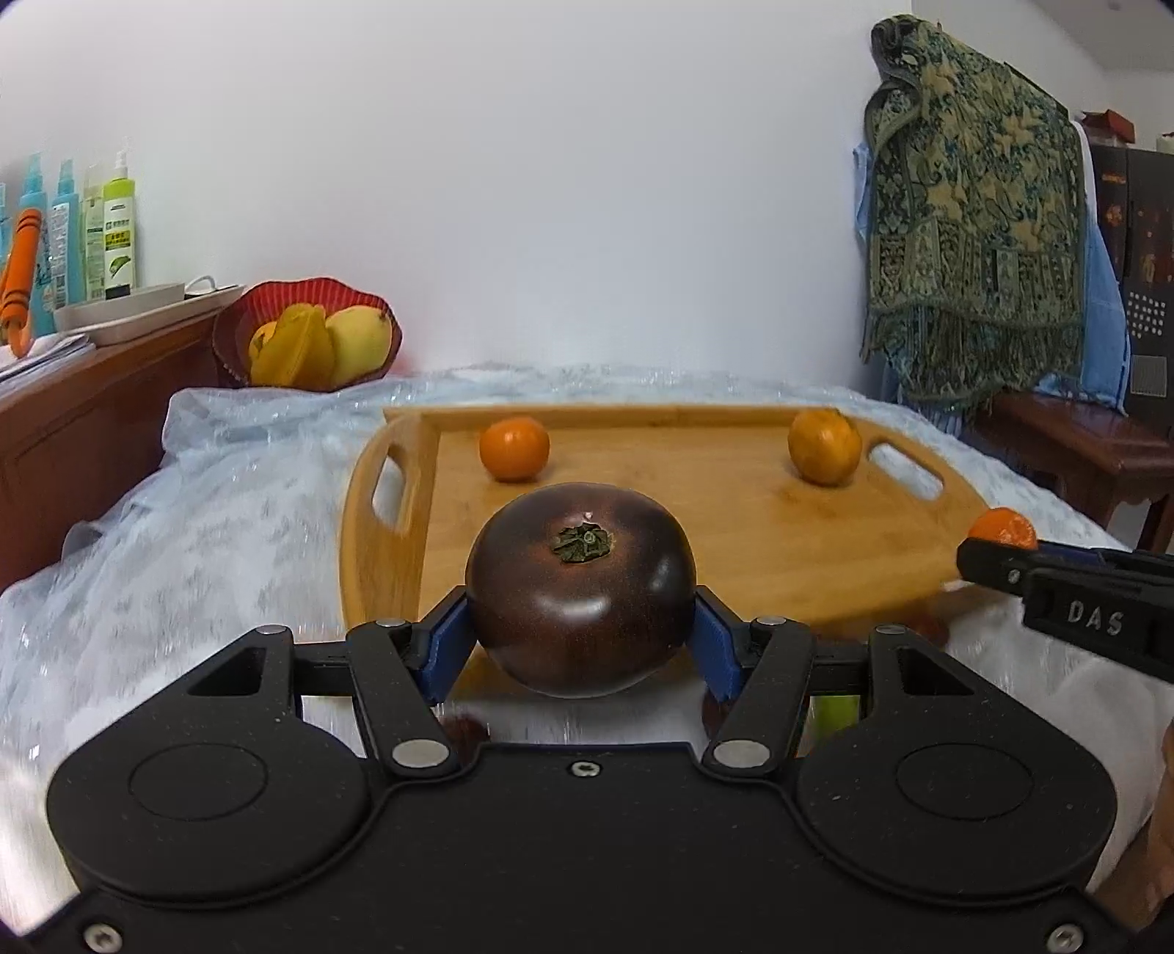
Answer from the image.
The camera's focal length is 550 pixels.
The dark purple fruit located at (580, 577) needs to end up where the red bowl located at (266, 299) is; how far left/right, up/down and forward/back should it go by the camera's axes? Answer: left: 38.4 centimeters; up: 22.3 centimeters; forward: 43.9 centimeters
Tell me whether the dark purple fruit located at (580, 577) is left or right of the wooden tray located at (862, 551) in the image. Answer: left
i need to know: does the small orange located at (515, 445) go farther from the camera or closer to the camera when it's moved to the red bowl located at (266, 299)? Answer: farther
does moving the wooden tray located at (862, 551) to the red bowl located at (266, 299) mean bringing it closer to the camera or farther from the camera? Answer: farther
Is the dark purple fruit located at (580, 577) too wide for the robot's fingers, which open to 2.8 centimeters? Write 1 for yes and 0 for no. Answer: 1
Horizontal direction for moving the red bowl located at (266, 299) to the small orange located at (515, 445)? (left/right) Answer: right
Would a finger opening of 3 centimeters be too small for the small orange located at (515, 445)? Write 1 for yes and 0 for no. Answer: 1
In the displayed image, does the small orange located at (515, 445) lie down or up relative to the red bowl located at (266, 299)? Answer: down
